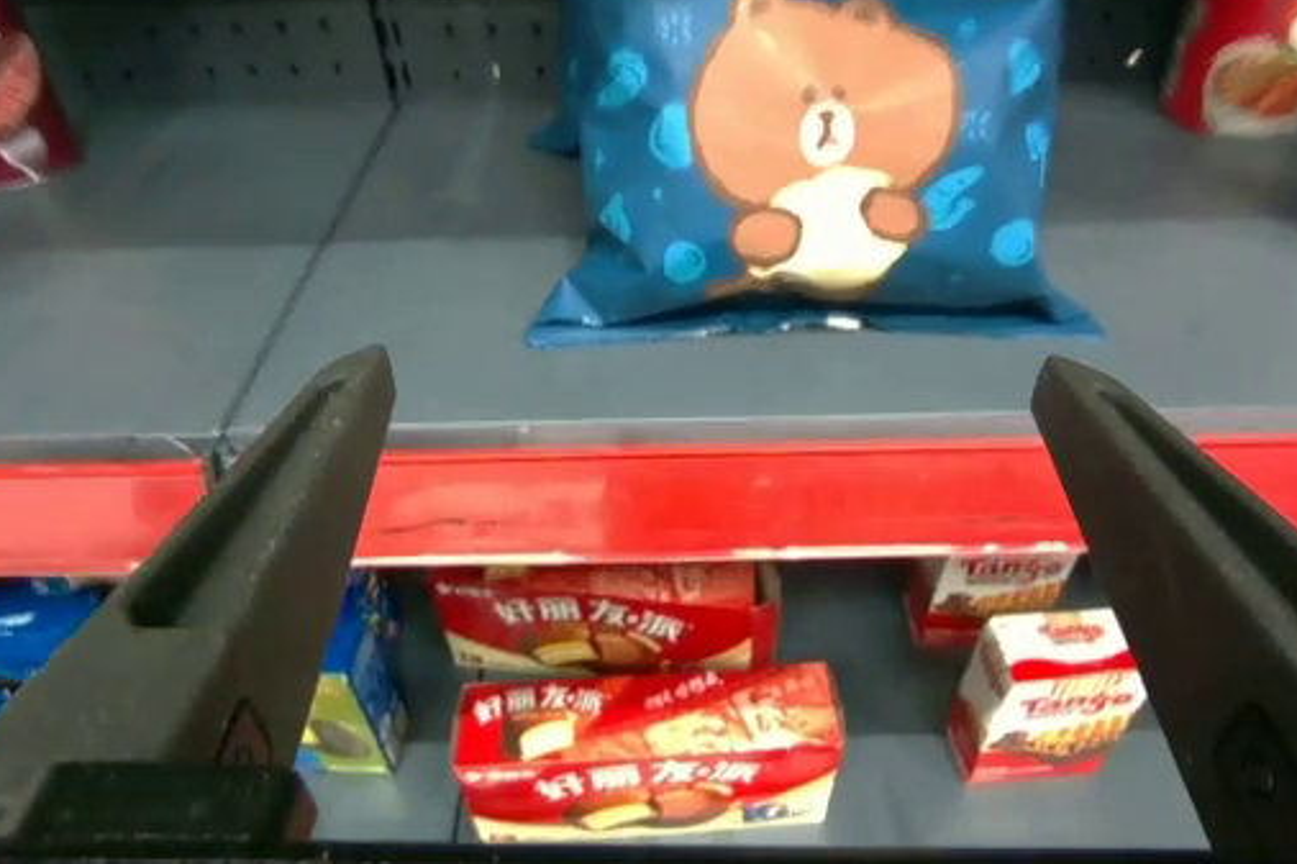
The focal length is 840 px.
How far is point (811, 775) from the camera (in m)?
0.545
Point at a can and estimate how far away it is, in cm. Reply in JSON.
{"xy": [1288, 1], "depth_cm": 40.2}
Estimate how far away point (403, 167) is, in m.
0.439
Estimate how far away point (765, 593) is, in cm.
60.5
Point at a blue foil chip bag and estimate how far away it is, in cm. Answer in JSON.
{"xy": [813, 96], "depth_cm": 29.3}
